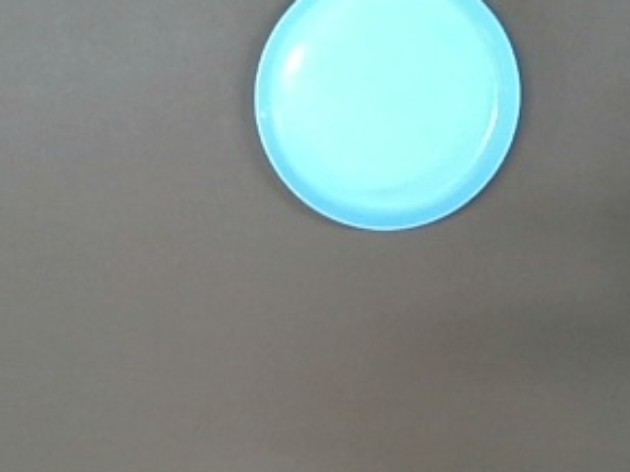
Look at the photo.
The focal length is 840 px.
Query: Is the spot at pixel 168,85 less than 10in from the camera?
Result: No
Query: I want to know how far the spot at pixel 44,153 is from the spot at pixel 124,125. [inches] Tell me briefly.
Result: Straight line: 2.6in.
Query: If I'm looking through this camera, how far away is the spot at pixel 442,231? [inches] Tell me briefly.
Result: About 24.5in.
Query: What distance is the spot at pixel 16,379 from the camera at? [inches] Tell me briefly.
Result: Approximately 25.9in.
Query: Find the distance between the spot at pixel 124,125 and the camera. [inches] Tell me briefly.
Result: It's about 24.6in away.
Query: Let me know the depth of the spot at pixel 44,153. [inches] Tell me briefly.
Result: 24.8in from the camera.
